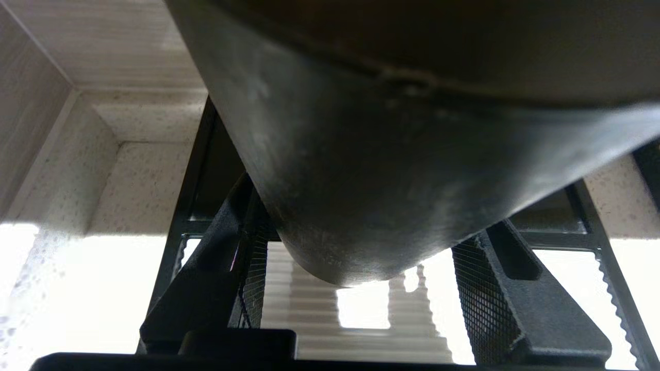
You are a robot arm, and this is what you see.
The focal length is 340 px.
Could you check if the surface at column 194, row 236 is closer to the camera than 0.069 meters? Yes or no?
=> No.
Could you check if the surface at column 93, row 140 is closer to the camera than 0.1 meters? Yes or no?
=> No.
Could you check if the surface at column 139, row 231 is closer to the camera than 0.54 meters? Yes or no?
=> Yes.
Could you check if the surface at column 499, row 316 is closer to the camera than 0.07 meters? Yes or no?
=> No.
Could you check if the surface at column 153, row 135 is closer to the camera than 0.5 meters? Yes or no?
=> Yes.
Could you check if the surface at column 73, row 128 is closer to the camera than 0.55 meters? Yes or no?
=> Yes.
